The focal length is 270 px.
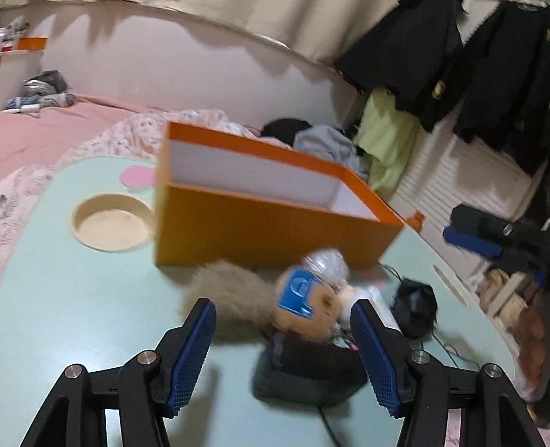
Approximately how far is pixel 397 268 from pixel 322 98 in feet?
4.527

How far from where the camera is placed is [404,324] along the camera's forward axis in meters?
0.195

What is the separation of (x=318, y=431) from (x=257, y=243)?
0.443ft

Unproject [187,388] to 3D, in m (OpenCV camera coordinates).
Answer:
(-0.030, 0.054, 0.073)

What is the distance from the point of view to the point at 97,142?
2.305ft

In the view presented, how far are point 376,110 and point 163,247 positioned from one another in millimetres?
1242

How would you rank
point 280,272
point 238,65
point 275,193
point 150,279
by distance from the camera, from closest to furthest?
point 150,279 → point 280,272 → point 275,193 → point 238,65

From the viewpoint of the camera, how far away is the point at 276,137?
135.2 cm

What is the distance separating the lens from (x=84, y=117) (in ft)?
2.889

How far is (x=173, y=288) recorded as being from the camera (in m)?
0.168

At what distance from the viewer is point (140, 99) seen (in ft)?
3.822

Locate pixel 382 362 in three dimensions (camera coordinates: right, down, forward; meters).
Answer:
(0.034, 0.044, 0.073)

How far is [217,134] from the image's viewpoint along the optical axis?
25.4cm

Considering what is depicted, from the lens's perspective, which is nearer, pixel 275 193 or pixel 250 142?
pixel 250 142

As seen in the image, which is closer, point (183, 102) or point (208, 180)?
point (208, 180)

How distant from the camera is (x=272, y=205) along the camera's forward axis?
0.176 metres

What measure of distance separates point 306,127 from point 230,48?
1.946 ft

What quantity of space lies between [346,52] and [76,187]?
1455 mm

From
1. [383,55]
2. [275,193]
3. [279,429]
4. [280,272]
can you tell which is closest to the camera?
[279,429]

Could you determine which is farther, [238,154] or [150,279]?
[238,154]

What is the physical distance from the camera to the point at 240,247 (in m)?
0.193

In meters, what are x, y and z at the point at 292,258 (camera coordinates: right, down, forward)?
(0.015, 0.030, 0.225)

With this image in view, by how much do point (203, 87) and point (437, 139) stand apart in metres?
1.154
